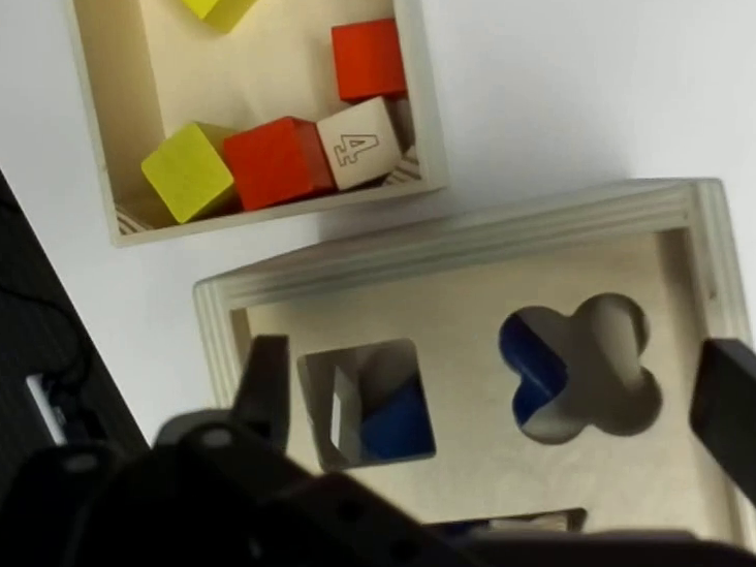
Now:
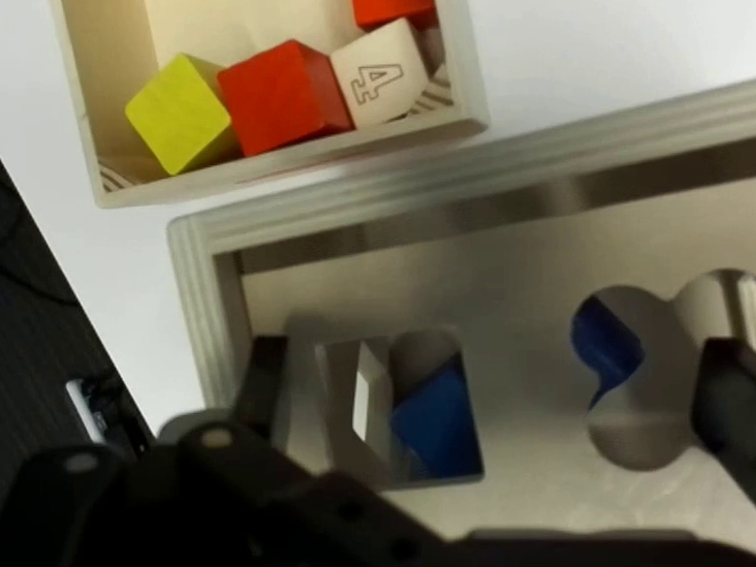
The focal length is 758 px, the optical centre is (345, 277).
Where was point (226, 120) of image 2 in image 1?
[230, 180]
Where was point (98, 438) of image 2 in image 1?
[58, 432]
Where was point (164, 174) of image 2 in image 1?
[174, 221]
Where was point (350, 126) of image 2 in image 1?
[333, 186]
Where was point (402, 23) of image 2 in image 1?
[379, 100]
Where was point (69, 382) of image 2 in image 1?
[29, 377]
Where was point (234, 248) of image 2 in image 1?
[246, 304]
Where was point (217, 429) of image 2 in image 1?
on the gripper
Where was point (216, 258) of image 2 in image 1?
[231, 312]
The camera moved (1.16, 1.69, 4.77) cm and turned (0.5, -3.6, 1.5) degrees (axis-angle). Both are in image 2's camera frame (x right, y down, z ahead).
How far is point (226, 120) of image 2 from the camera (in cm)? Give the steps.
Same point in image 1: (230, 180)
Lens distortion: small
Corrected for the turn = (230, 180) rotated by (-0.5, 3.6, -1.5) degrees = (276, 190)
Parallax in y = 190 − 120 = 70 px
Pixels from centre = 190 − 277 = -87 px
Depth = (focal length × move down − pixels from centre × move ahead) / parallax = (758 × 1.69 − (-87) × 4.77) / 70 = (1281.02 − (-414.99)) / 70 = 1696.01 / 70 = 24.2 cm
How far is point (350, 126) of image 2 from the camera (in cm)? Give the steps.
Same point in image 1: (333, 186)
Lens distortion: small
Corrected for the turn = (333, 186) rotated by (-0.5, 3.6, -1.5) degrees = (378, 192)
Parallax in y = 192 − 126 = 66 px
Pixels from centre = 192 − 277 = -85 px
Depth = (focal length × move down − pixels from centre × move ahead) / parallax = (758 × 1.69 − (-85) × 4.77) / 66 = (1281.02 − (-405.45)) / 66 = 1686.47 / 66 = 25.6 cm
